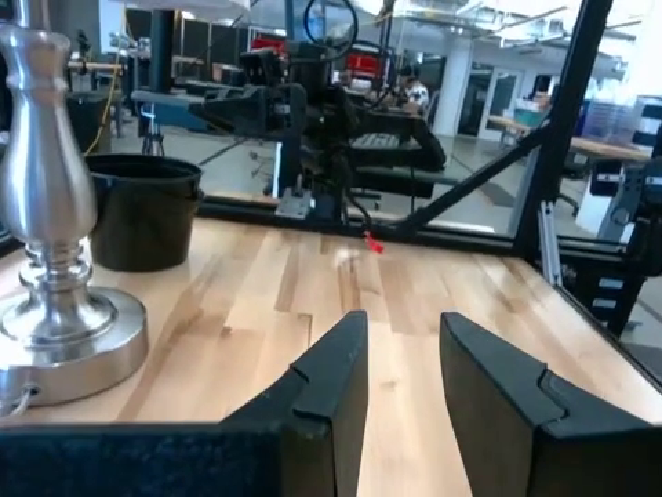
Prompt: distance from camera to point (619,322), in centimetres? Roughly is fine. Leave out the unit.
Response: 87

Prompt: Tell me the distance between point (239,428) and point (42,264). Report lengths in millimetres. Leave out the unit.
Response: 371

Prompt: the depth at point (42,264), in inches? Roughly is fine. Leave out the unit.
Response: 14

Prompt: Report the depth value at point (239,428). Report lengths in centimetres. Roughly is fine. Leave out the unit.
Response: 4

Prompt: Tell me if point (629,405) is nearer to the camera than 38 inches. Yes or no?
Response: yes

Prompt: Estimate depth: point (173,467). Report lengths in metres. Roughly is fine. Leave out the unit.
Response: 0.04

